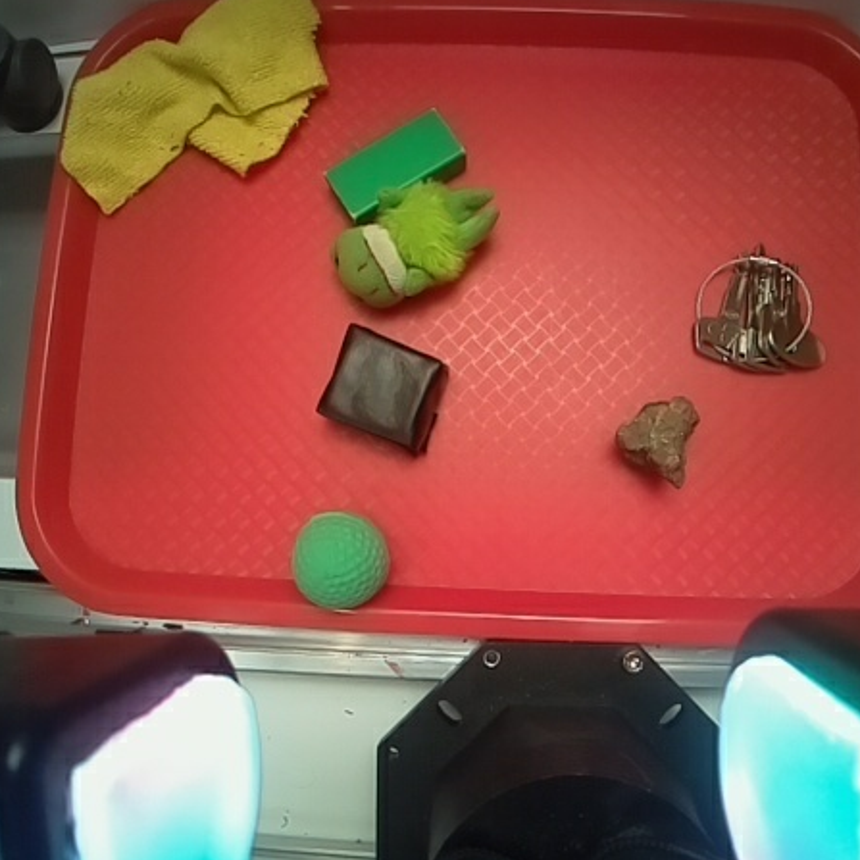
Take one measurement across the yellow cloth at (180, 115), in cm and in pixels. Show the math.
Actual size ≈ 13.3 cm
Edges: (74, 178), (313, 39)
Apparent size = √((313 - 74)² + (178 - 39)²) = 276 px
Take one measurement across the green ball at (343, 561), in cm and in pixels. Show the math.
Actual size ≈ 3.7 cm
Edges: (293, 561), (389, 561)
Apparent size = 389 - 293 = 96 px
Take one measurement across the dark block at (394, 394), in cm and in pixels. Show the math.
Actual size ≈ 4.6 cm
Edges: (335, 368), (435, 412)
Apparent size = √((435 - 335)² + (412 - 368)²) = 109 px
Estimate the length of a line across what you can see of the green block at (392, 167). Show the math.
Actual size ≈ 6.0 cm
Edges: (337, 196), (455, 135)
Apparent size = √((455 - 337)² + (196 - 135)²) = 133 px
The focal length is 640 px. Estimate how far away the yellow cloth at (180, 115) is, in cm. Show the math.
Distance = focal length × actual size / apparent size = 640 × 13.3 / 276 = 30.8 cm
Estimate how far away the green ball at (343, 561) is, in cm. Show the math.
Distance = focal length × actual size / apparent size = 640 × 3.7 / 96 = 24.7 cm
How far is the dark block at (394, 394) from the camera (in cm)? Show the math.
Distance = focal length × actual size / apparent size = 640 × 4.6 / 109 = 27.0 cm
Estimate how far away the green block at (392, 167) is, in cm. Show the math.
Distance = focal length × actual size / apparent size = 640 × 6.0 / 133 = 28.9 cm
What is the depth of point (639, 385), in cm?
28.3
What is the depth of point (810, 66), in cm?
29.6
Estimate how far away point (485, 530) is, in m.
0.278
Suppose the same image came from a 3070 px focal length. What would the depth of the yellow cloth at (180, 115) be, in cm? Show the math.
Distance = focal length × actual size / apparent size = 3070 × 13.3 / 276 = 147.9 cm
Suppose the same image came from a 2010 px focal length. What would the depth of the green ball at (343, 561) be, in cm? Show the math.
Distance = focal length × actual size / apparent size = 2010 × 3.7 / 96 = 77.5 cm
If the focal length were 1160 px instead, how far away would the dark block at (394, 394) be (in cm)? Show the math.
Distance = focal length × actual size / apparent size = 1160 × 4.6 / 109 = 49.0 cm
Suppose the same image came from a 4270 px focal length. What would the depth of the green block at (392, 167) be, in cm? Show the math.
Distance = focal length × actual size / apparent size = 4270 × 6.0 / 133 = 192.6 cm
